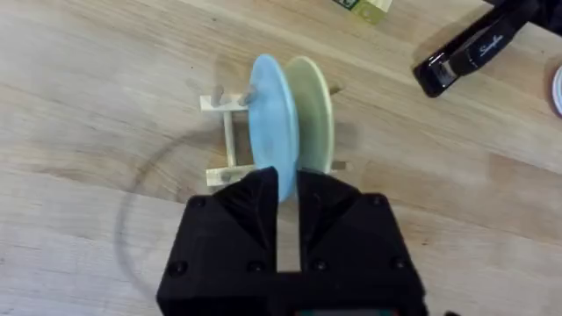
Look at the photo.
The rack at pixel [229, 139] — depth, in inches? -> Roughly 11.9 inches from the viewpoint.
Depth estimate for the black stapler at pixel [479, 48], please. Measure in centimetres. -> 31.2 centimetres.
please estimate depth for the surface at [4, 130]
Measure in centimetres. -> About 26.3 centimetres from the camera.
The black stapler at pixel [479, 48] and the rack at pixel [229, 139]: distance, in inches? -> ~10.1 inches
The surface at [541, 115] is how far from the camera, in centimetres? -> It's 41.3 centimetres away.
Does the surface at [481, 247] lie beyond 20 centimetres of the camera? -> Yes.
